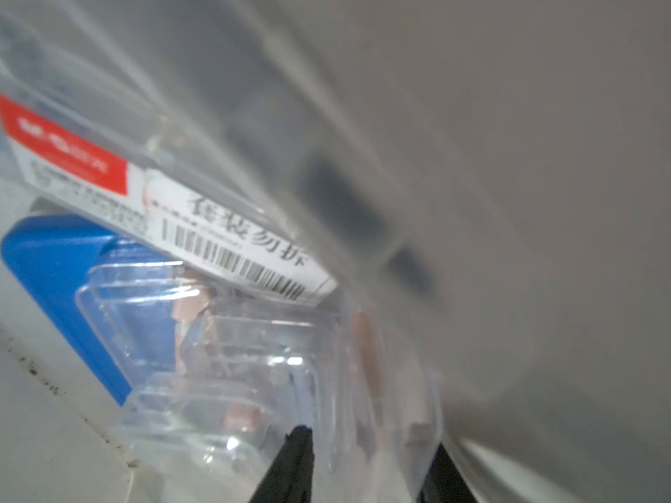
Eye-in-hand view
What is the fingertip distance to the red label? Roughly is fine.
Straight-line range from the fingertips to the red label: 10 cm.
